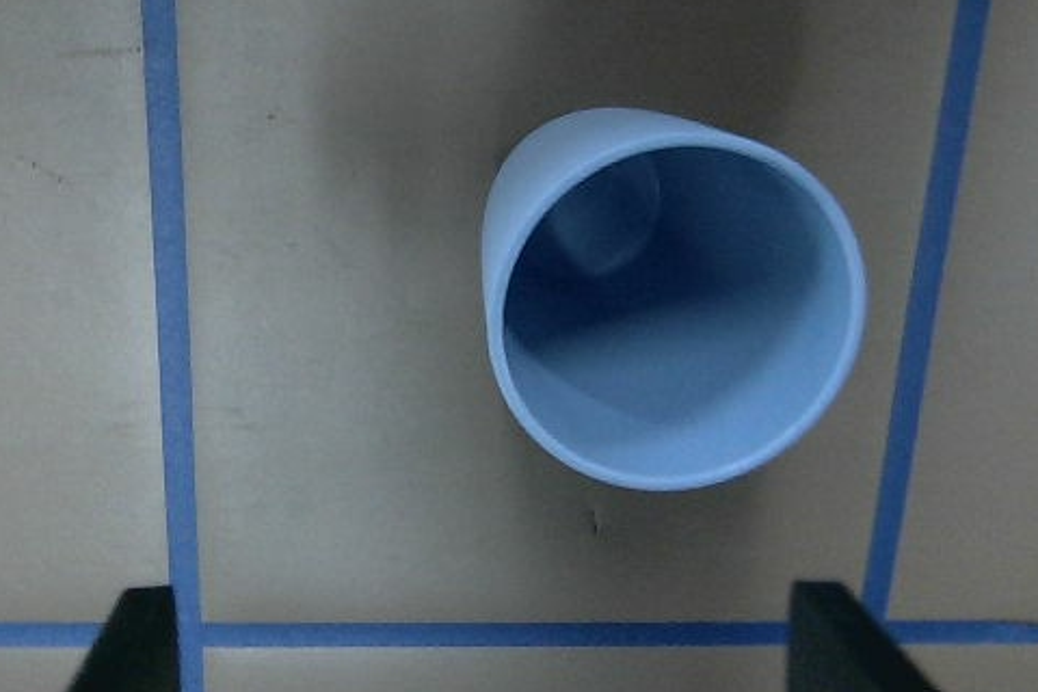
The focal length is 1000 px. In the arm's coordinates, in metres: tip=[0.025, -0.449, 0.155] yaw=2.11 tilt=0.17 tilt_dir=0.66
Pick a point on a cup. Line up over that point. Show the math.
Cup: pixel (675, 273)
Where the gripper would land: (438, 282)
Offset right in the picture ≈ 0.069 m
Offset up in the picture ≈ 0.008 m
Picture right, in the arm's axes = (cos(yaw), sin(yaw)) = (cos(2.11), sin(2.11)) = (-0.513, 0.858)
Picture up, in the arm's axes = (-sin(yaw), cos(yaw)) = (-0.858, -0.513)
Move = offset right × picture right + offset up × picture up = 0.069 × (-0.513, 0.858) + 0.008 × (-0.858, -0.513) = (-0.042, 0.055) m
Target = tip + move = (0.025, -0.449) + (-0.042, 0.055) = (-0.017, -0.394) m
Length of the move = √((-0.042)² + 0.055²) = 0.069 m
Lined up before moving (within 0.02 m)? 0.069 ≥ 0.02, so no
